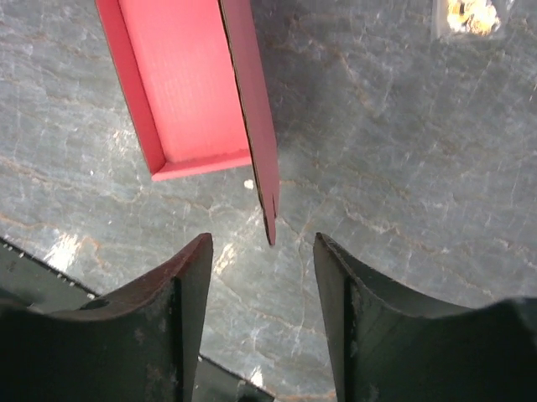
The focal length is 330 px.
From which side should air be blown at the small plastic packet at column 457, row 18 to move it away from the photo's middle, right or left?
Left

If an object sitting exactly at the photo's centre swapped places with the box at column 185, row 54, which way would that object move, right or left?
Left

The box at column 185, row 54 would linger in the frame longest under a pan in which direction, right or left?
Left

